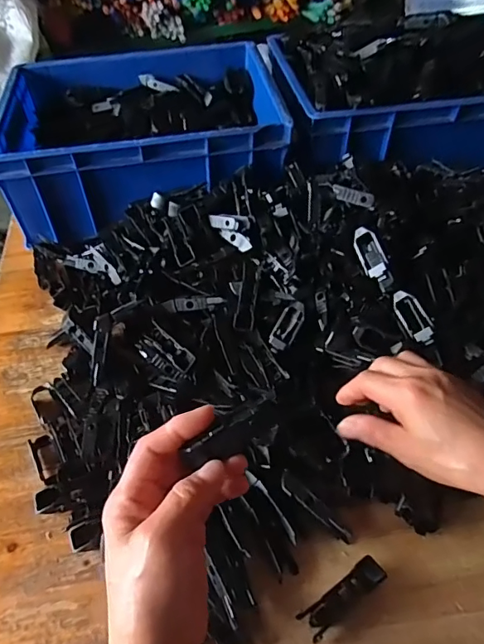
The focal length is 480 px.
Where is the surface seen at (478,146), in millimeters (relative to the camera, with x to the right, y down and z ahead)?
(285, -211, 612)

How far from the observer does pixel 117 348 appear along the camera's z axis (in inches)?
17.87

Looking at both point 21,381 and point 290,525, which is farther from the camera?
point 21,381

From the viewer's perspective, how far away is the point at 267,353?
43.1cm

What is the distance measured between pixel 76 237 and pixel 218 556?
431mm

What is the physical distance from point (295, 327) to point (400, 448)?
153mm

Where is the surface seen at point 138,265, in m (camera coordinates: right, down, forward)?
(-0.104, -0.056, 0.479)

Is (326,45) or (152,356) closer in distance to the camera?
(152,356)

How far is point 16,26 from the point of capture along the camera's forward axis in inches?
56.54

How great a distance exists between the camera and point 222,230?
494 mm

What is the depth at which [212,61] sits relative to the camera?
0.701 metres

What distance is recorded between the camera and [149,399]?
0.404m

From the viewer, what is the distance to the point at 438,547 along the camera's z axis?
34.9 cm

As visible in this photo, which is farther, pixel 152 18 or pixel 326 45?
pixel 152 18

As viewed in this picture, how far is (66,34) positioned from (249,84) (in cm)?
135.7

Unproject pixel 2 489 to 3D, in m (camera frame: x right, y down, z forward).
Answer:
(-0.201, 0.141, 0.380)

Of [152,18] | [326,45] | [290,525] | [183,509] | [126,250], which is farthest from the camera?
[152,18]

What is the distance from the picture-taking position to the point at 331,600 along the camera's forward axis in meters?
0.321

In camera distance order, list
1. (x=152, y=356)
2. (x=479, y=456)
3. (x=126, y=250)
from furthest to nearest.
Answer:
(x=126, y=250) > (x=152, y=356) > (x=479, y=456)

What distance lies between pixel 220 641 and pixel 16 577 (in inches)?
6.23

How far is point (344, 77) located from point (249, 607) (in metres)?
0.532

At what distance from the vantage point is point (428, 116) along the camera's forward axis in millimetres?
577

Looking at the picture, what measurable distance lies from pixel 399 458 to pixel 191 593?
164 millimetres
